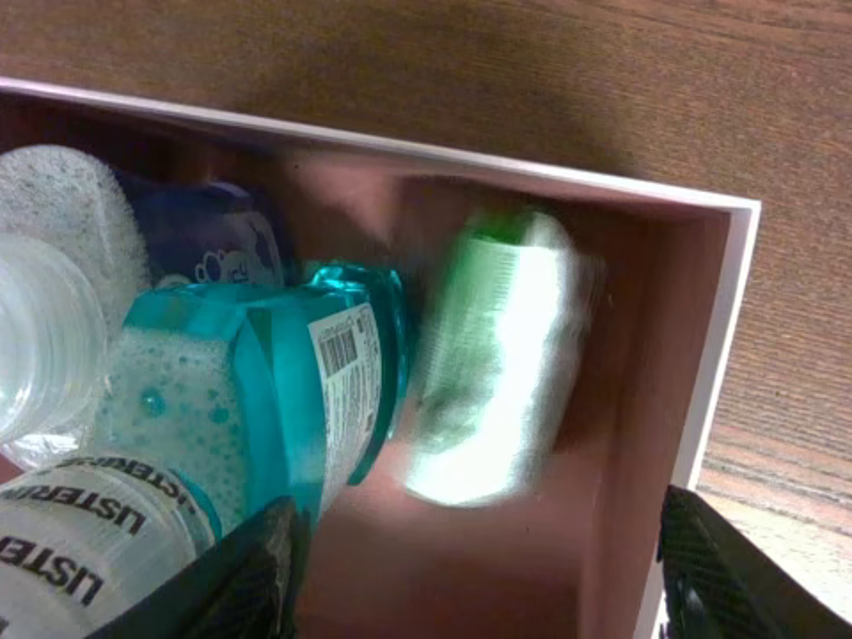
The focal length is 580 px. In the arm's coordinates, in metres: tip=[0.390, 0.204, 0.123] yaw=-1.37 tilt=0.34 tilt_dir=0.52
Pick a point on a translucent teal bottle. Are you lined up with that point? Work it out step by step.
Translucent teal bottle: at (260, 373)
Going straight down, the gripper lands at: (493, 387)
Gap right in the image ≈ -0.035 m
Gap up in the image ≈ 0.023 m
Image right, in the arm's axes = (cos(yaw), sin(yaw)) = (cos(-1.37), sin(-1.37)) = (0.199, -0.980)
Image up, in the arm's axes = (-sin(yaw), cos(yaw)) = (0.980, 0.199)
Move = gap right × image right + gap up × image up = -0.035 × (0.199, -0.980) + 0.023 × (0.980, 0.199) = (0.016, 0.039) m
New position = tip + move = (0.390, 0.204) + (0.016, 0.039) = (0.406, 0.243) m
Distance to move = √(0.016² + 0.039²) = 0.042 m
Lined up (within 0.02 m)? 0.042 ≥ 0.02, so no
